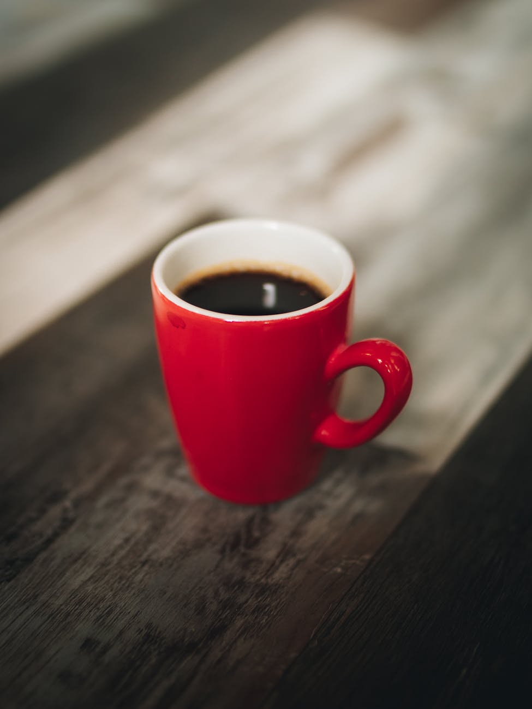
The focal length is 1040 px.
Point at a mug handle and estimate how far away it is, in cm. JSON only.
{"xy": [392, 397], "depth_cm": 38.7}
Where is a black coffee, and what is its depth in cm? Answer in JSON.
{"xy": [250, 293], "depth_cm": 42.8}
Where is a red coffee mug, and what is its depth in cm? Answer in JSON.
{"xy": [264, 364], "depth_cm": 38.5}
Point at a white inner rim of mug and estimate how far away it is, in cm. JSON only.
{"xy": [257, 252], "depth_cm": 42.9}
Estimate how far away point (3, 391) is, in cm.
47.6
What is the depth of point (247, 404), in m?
0.395
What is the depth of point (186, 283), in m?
0.421
